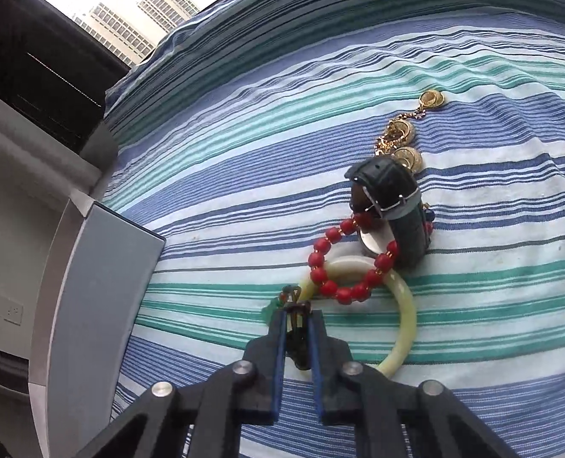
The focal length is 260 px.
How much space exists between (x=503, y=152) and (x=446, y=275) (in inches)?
3.98

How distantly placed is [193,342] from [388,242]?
0.573ft

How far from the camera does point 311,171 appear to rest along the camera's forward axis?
20.9 centimetres

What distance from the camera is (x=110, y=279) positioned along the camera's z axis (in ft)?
0.766

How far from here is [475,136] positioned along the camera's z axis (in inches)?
5.61

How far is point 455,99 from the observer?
0.162 m

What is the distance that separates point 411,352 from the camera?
4.58 inches

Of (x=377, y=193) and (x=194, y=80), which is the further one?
(x=194, y=80)

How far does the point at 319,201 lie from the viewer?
0.628ft

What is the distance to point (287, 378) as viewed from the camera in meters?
0.146

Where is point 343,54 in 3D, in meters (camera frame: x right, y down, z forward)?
(0.072, -0.219, 0.266)

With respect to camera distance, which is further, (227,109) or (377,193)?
(227,109)

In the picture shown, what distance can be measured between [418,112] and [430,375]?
0.622ft

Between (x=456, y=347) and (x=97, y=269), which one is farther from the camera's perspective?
(x=97, y=269)

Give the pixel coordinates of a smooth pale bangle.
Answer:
(402, 315)

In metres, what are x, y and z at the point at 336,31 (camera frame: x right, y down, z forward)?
(0.074, -0.298, 0.302)

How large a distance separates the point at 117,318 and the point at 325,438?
25.2 cm

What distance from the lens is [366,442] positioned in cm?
4.4
